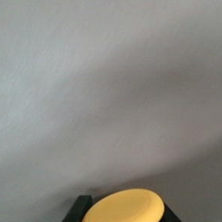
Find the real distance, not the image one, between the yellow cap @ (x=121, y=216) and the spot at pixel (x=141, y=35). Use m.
Somewhere around 0.091 m.

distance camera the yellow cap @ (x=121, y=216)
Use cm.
Somewhere near 12.8 cm.

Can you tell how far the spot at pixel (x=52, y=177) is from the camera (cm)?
About 17.1 cm.

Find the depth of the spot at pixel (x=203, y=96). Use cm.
The camera is 15.9 cm from the spot at pixel (x=203, y=96).

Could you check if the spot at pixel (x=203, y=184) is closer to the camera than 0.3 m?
yes

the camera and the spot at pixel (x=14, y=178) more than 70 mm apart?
yes

